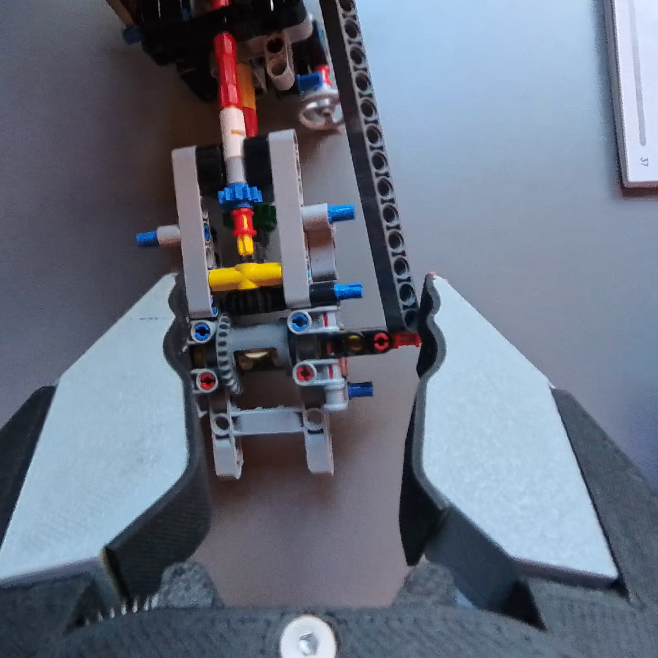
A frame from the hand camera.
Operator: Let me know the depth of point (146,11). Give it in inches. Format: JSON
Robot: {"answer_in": 6.1}
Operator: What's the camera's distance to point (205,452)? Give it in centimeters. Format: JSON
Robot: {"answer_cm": 18.5}
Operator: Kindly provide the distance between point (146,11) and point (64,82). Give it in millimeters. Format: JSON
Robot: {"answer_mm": 77}
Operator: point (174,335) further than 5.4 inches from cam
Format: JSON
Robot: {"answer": false}
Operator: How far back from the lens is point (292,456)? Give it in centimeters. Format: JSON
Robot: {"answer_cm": 18.3}
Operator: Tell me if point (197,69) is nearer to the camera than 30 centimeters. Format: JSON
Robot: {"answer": true}
